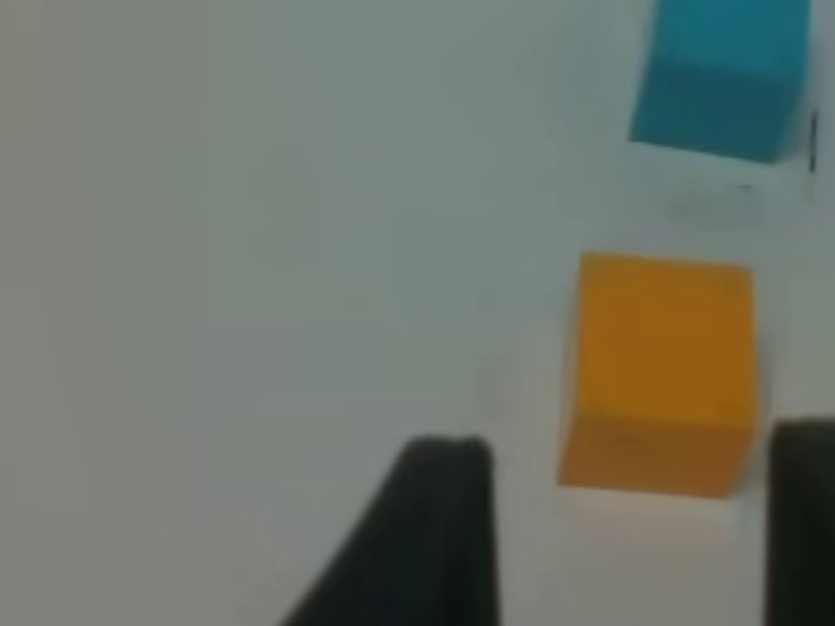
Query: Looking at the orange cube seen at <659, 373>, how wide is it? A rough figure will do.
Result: The width of the orange cube seen at <659, 373> is 40 mm.
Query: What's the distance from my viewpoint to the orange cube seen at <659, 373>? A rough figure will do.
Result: The scene depth at the orange cube seen at <659, 373> is 350 mm.
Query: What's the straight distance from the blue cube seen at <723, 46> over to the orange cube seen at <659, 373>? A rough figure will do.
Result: The distance separating the blue cube seen at <723, 46> and the orange cube seen at <659, 373> is roughly 97 mm.
